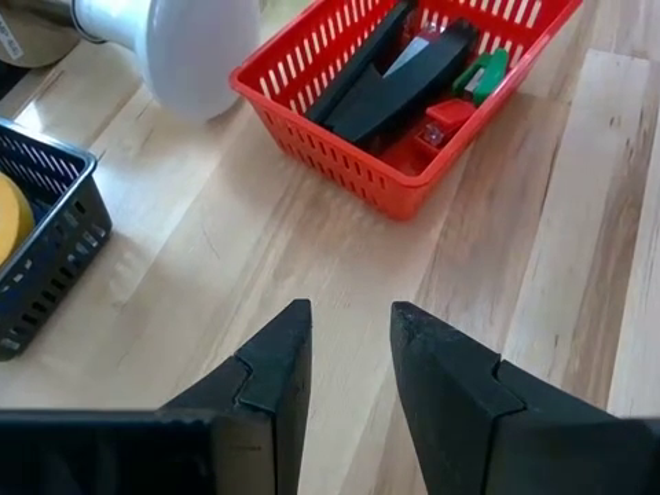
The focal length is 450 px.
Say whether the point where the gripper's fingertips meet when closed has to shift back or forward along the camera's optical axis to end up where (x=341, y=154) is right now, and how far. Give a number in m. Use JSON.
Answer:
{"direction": "forward", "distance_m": 0.103}

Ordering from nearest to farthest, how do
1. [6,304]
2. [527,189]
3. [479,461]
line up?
[479,461]
[6,304]
[527,189]

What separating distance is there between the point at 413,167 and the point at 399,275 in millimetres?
68

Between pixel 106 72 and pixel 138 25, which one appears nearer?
pixel 138 25

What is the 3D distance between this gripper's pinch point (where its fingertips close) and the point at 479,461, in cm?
5.0

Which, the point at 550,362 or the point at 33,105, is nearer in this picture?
the point at 550,362

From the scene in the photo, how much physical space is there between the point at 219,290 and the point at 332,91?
0.130 m

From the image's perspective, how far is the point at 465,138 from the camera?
0.205 meters

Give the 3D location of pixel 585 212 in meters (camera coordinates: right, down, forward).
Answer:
(0.132, -0.018, 0.235)

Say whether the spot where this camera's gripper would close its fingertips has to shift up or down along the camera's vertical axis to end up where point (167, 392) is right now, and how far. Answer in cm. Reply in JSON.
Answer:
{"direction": "down", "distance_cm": 4.8}

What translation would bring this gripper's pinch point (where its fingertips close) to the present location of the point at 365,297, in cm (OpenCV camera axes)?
(1.2, 0.5, 11.1)

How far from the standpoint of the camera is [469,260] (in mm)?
227

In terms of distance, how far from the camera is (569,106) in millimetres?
270

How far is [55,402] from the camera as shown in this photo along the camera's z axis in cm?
20.6

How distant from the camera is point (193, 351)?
21.4cm

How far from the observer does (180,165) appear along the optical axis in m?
0.272

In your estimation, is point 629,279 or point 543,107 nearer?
point 629,279

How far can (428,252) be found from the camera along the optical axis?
0.231 metres

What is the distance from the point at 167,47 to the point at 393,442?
218 millimetres

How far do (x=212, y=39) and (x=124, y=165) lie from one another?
3.78 inches

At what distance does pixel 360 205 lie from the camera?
0.248m

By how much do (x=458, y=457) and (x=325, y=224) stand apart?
0.593 feet

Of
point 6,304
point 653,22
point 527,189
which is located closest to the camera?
point 6,304

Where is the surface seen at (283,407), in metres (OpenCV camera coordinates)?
(-0.007, 0.024, 0.066)

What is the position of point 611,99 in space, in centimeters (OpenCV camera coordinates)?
(16.7, -8.8, 27.0)

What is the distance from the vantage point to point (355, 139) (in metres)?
0.241

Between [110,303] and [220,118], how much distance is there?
135 millimetres
